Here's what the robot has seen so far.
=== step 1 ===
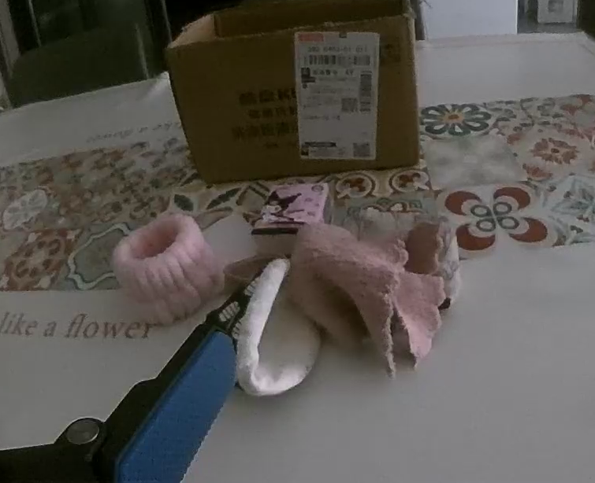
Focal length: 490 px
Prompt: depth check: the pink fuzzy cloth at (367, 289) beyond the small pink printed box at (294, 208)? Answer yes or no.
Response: No.

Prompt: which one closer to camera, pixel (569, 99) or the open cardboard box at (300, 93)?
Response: The open cardboard box at (300, 93).

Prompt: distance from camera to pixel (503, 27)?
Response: ~147.9cm.

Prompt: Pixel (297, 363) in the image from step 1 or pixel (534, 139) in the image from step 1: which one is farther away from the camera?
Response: Pixel (534, 139) in the image from step 1.

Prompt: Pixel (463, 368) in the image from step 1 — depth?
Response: ~27.7cm.

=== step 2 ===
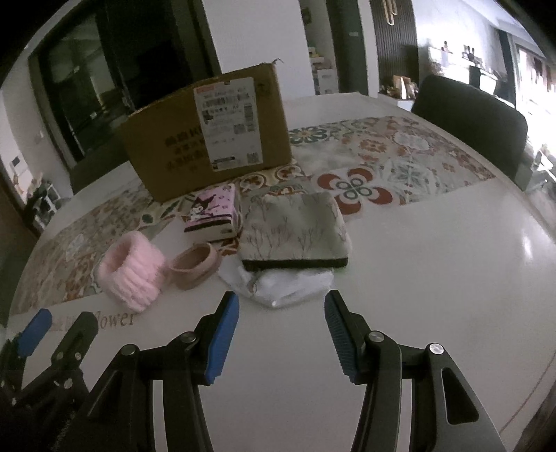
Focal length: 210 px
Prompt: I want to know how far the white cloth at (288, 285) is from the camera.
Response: ~17.0cm.

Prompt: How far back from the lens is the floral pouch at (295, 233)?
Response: ~19.6cm.

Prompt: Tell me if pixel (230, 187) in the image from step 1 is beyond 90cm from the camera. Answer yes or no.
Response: No.

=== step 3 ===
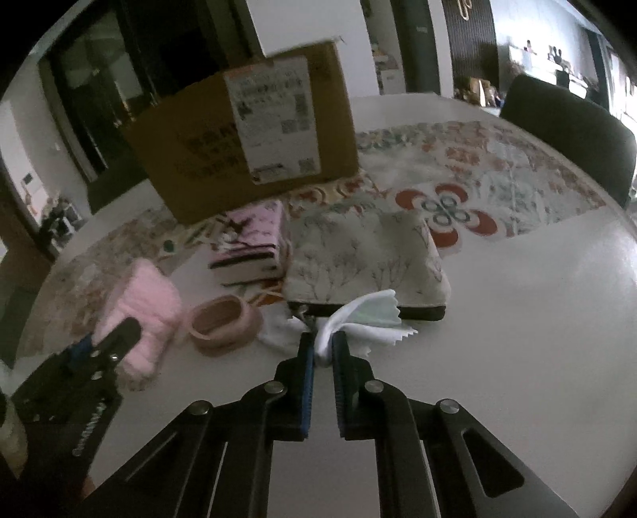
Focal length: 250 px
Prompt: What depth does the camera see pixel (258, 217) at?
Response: ~19.1cm.

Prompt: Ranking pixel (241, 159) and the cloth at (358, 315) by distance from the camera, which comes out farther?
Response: Pixel (241, 159).

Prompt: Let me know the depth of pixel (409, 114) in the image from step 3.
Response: ~38.5cm.

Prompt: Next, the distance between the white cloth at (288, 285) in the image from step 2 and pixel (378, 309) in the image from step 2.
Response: ~7.5cm.

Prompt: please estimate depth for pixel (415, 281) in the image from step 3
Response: ~13.6cm.

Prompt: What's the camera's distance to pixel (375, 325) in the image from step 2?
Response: ~14.0cm.

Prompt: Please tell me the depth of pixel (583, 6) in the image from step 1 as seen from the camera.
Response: ~290.5cm.

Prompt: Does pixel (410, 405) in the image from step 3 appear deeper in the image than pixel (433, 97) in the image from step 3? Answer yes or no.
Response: No.

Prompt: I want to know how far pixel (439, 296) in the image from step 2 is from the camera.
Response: ~14.0cm.

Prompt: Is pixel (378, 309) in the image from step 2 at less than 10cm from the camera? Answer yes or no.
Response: No.

